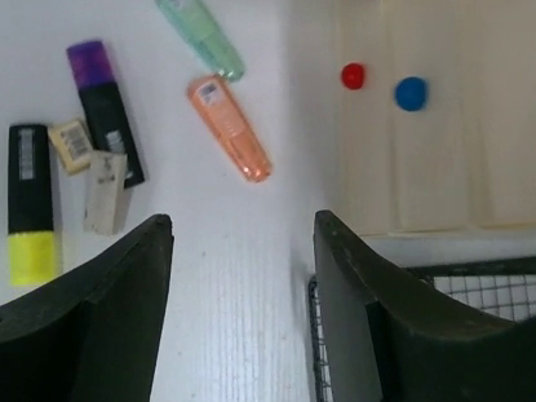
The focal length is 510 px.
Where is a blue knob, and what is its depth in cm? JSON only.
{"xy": [411, 91], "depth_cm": 27.3}
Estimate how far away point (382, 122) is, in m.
0.319
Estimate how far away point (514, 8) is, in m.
0.205
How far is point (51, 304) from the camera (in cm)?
8.3
